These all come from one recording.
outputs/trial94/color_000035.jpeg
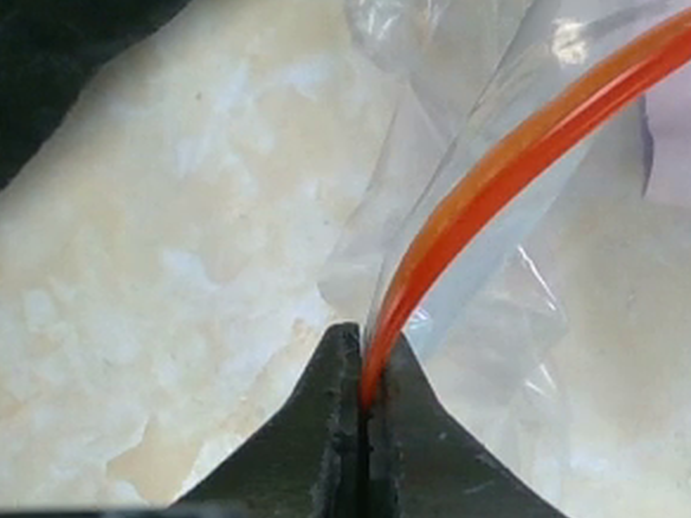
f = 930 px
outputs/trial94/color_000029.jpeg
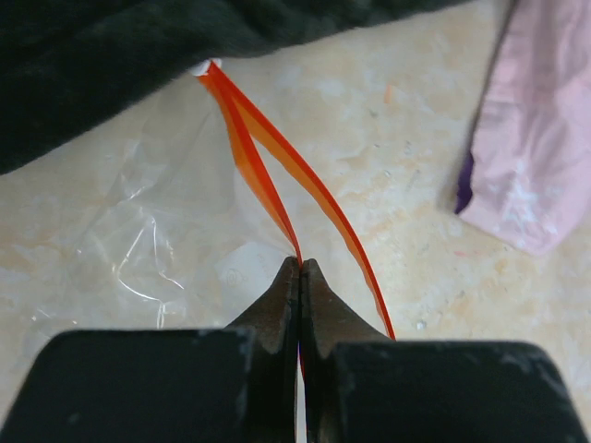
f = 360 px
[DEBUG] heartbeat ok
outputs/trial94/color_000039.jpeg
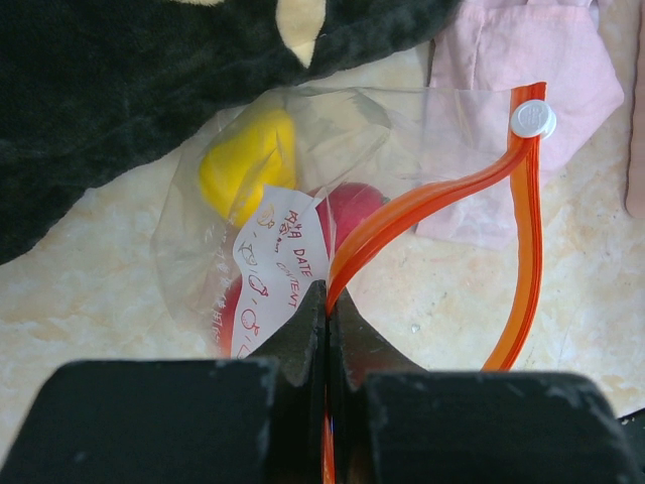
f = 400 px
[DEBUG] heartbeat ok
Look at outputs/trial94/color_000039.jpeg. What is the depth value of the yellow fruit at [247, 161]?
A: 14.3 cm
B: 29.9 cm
B
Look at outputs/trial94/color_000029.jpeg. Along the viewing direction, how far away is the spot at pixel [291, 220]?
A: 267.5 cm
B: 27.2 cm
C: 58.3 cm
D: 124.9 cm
B
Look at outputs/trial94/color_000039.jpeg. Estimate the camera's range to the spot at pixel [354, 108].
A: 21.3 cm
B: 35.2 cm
B
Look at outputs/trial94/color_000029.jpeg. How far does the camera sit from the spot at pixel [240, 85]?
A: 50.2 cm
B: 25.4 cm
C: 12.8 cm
B
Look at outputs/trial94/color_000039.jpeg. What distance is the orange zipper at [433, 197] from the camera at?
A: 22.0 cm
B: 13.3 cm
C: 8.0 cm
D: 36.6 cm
B
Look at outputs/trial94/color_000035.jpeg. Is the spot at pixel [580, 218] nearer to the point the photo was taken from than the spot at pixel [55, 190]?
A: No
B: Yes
B
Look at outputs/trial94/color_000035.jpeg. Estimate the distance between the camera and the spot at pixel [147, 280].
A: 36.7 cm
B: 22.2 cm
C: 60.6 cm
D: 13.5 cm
A
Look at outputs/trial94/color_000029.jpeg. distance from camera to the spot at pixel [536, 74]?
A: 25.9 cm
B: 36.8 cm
A
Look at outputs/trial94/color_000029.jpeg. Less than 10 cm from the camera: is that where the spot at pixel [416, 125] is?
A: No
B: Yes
A
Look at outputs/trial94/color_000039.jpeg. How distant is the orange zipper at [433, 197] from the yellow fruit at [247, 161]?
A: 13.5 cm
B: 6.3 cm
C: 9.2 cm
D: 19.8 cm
D
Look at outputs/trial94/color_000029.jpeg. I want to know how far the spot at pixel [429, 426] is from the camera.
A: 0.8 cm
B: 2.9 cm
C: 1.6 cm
B
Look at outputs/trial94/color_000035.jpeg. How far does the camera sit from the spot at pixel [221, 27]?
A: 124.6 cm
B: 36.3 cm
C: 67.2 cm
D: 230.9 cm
B
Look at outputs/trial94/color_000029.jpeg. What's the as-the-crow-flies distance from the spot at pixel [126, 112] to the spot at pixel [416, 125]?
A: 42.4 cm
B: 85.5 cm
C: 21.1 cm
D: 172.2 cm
C
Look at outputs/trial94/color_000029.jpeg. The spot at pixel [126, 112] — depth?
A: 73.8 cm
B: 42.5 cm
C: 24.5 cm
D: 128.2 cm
C
